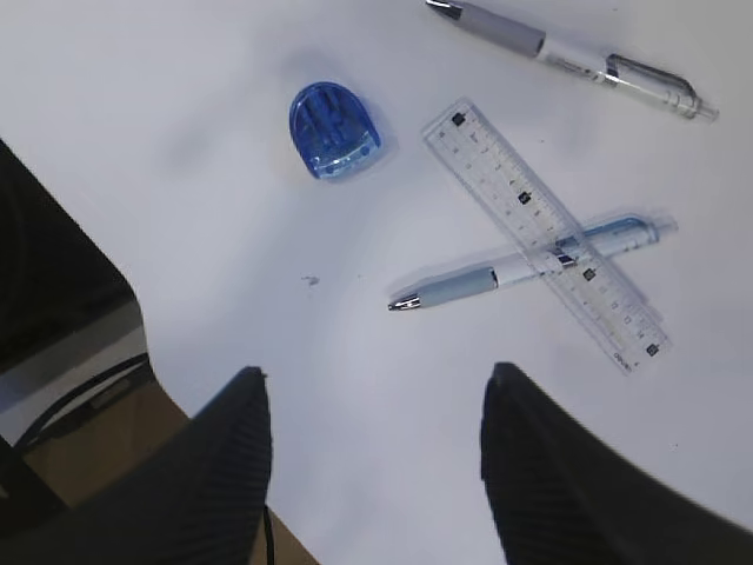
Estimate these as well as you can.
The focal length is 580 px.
- In the left-right direction, how far is the ruler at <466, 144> from the fingers? Use m.
- That's 0.049 m to the right.
- Give me the in-plane correction for aiming the gripper at the grey pen at <657, 87>. Use m.
- Just 0.137 m to the right and 0.034 m up.
- Relative to the TCP, is the blue pencil sharpener off to the right? Return a boolean.
- false
